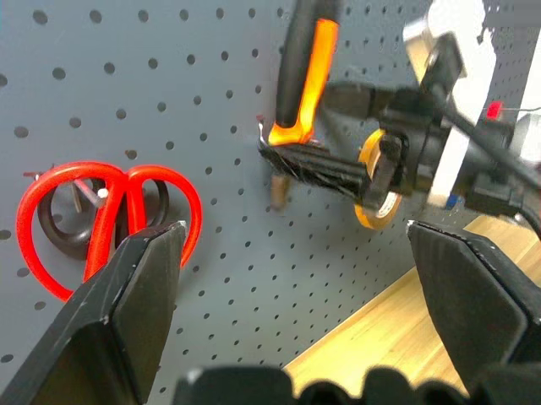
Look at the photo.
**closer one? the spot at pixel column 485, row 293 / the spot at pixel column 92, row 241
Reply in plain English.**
The spot at pixel column 485, row 293 is nearer the lens.

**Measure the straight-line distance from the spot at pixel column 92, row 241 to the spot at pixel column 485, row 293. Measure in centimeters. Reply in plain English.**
I'd say 16.7 centimeters.

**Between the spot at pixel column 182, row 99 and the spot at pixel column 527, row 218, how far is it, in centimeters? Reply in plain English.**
About 20.9 centimeters apart.

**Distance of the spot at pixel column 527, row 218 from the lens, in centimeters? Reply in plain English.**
About 17.5 centimeters from the camera.

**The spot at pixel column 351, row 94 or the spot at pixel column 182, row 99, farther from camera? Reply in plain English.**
It's the spot at pixel column 351, row 94.

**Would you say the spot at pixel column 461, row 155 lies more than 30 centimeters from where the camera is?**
no

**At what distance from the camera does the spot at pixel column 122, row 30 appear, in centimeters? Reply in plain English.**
The spot at pixel column 122, row 30 sits about 17.9 centimeters away.

